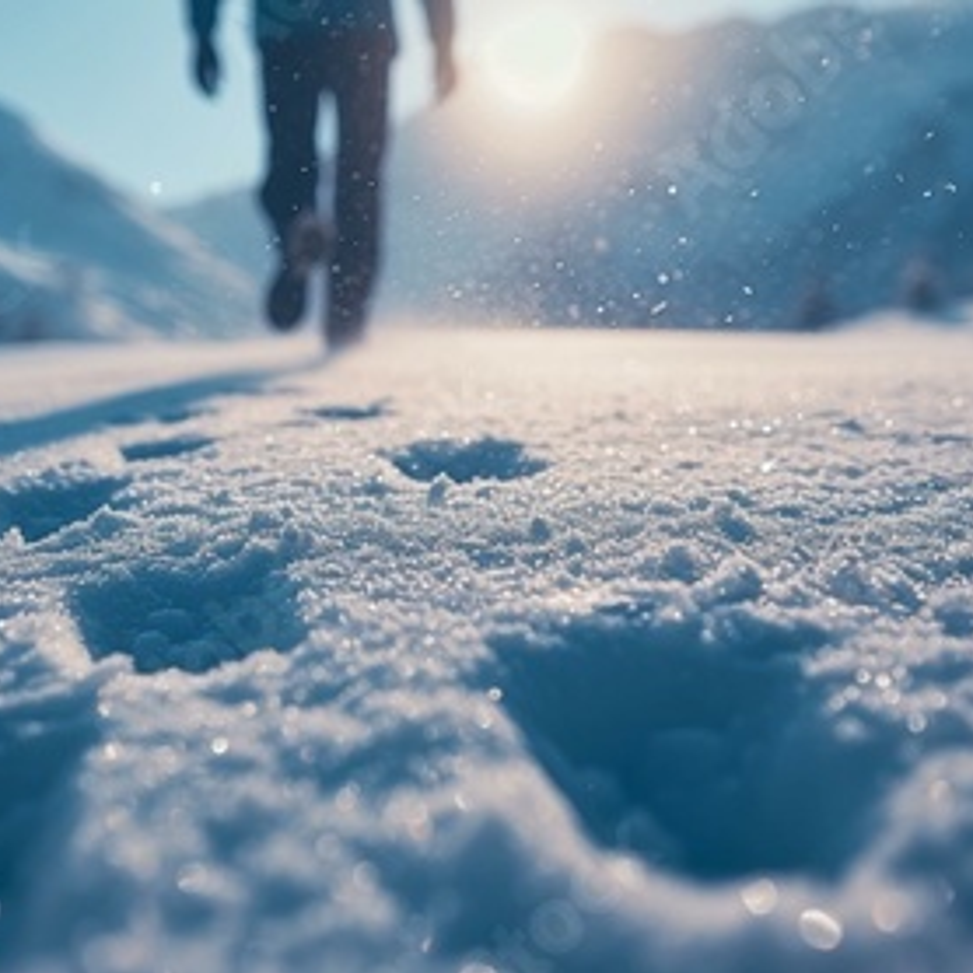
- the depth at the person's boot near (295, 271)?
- 120.6 inches
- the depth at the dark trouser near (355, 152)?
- 119.7 inches
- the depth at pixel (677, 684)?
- 44.7 inches
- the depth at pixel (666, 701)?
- 44.5 inches
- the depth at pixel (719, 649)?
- 45.3 inches
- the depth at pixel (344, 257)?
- 124.0 inches
